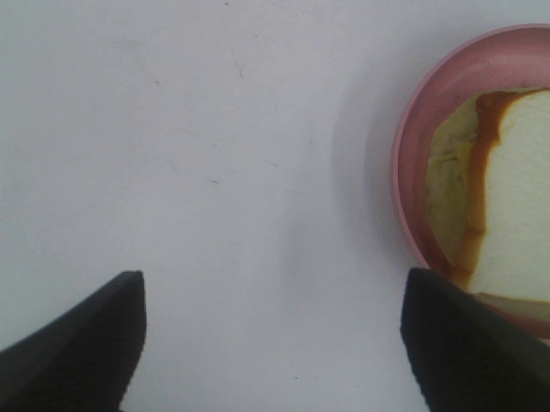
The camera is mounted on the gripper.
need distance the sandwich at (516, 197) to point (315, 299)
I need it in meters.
Measured in 3D, the distance from the sandwich at (516, 197) to point (315, 299) is 0.143 meters.

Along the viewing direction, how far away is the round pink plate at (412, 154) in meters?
The image puts the round pink plate at (412, 154) at a depth of 0.302 meters.

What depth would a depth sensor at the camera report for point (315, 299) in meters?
Point (315, 299) appears at a camera distance of 0.300 meters.

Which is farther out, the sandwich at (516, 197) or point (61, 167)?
Between the sandwich at (516, 197) and point (61, 167), the object deeper in the scene is point (61, 167).

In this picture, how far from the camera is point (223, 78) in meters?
Seen from the camera, point (223, 78) lies at a depth of 0.314 meters.

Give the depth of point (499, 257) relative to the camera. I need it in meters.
Measured from the camera, point (499, 257) is 0.259 meters away.

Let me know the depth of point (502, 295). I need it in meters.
The camera is separated from point (502, 295) by 0.258 meters.

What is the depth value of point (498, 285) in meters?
The image puts point (498, 285) at a depth of 0.258 meters.

